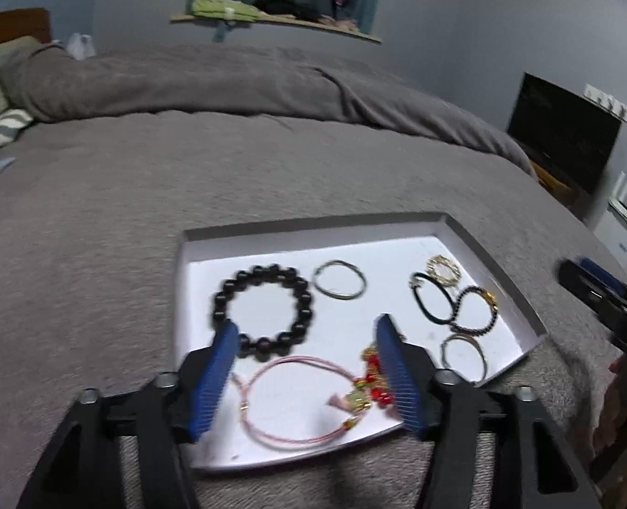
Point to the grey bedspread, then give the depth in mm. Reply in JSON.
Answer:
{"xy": [123, 206], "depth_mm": 284}

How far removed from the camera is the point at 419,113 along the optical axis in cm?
68.1

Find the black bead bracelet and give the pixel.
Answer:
[262, 305]

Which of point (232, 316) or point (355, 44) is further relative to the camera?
point (355, 44)

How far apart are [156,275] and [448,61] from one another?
276.7 centimetres

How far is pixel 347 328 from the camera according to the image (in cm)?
21.8

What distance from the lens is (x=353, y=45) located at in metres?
1.789

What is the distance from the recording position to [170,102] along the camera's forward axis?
21.70 inches

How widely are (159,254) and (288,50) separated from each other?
3.699ft

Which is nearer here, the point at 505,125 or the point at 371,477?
the point at 371,477

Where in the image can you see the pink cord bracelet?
(294, 402)

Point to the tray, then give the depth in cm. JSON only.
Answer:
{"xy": [492, 265], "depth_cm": 25.8}

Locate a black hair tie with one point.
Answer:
(433, 297)

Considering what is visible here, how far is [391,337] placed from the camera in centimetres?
10.0

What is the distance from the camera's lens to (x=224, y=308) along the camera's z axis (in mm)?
206

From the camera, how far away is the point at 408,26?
168.5 cm

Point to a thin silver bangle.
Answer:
(339, 279)

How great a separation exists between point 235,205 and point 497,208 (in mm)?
453

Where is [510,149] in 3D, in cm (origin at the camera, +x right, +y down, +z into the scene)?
(67.5, -35.7, 75.8)

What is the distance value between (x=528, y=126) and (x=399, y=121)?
121.7cm

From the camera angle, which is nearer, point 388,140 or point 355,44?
point 388,140

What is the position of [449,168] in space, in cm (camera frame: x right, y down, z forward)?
(29.3, -18.4, 54.7)

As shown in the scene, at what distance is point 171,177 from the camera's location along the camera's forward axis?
34.7 centimetres
